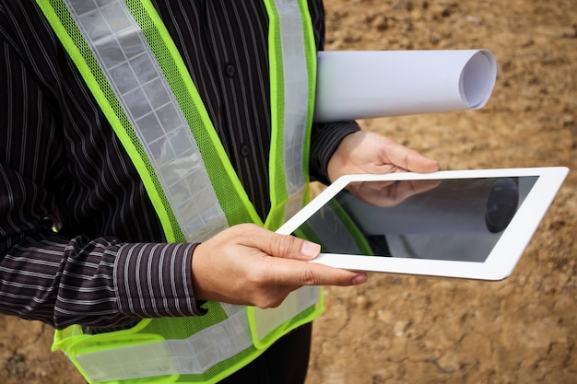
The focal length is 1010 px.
Operator: Before the grasp: does the rolled blueprint fit within a 9 centimeters grip aperture?
(A) No
(B) Yes
Robot: (B) Yes
Operator: The white tablet length?
(A) 22.1 centimeters
(B) 7.9 centimeters
(C) 13.2 centimeters
(D) 4.7 centimeters
Robot: (A) 22.1 centimeters
Operator: So how far is the white tablet at (429, 219) from the shirt cuff at (156, 280)?
(A) 5.4 centimeters
(B) 11.2 centimeters
(C) 48.9 centimeters
(D) 23.4 centimeters
Robot: (D) 23.4 centimeters
Operator: How wide is the shirt cuff at (156, 280), for grasping purposes?
(A) 11.4 centimeters
(B) 6.4 centimeters
Robot: (B) 6.4 centimeters
Operator: The white tablet — depth?
(A) 85.1 centimeters
(B) 53.8 centimeters
(C) 213.0 centimeters
(D) 134.6 centimeters
Robot: (A) 85.1 centimeters
Operator: In this image, which is closer: the shirt cuff at (156, 280) or the rolled blueprint?
(A) the rolled blueprint
(B) the shirt cuff
Robot: (B) the shirt cuff
